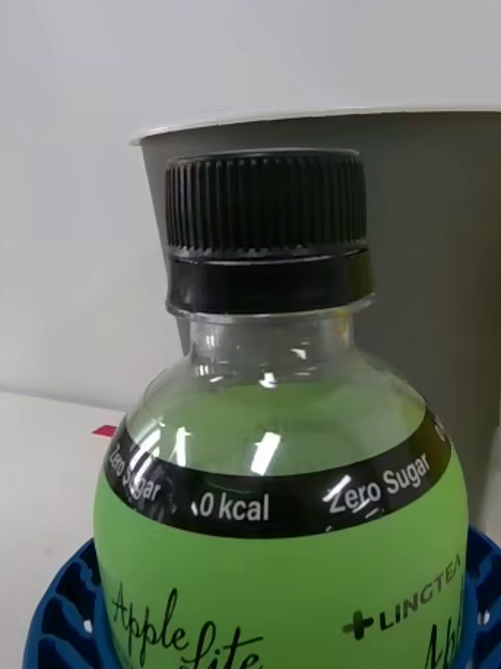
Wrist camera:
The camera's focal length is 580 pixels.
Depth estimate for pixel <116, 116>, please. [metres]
Approximately 0.448 metres.
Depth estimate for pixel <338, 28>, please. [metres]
Approximately 0.355 metres.
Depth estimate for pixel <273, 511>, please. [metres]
Approximately 0.085 metres.
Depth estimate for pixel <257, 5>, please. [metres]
Approximately 0.373 metres.
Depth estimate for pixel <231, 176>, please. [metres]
Approximately 0.092 metres.
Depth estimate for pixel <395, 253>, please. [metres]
Approximately 0.215 metres.
